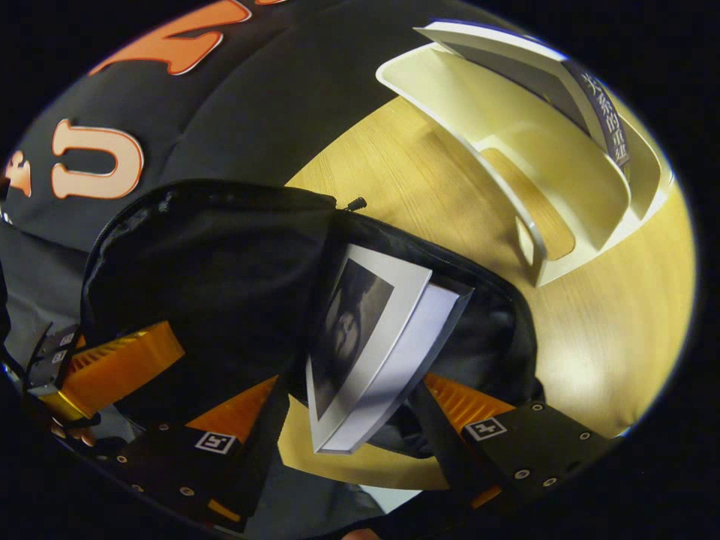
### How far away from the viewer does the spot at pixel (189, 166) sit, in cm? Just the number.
37.2

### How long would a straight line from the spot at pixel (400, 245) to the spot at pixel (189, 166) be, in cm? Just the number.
47.2

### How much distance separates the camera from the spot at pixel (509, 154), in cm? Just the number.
23.3

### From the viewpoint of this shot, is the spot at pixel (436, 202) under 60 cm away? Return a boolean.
True

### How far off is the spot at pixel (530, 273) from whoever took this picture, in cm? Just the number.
21.0

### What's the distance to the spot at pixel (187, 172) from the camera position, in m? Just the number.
0.384

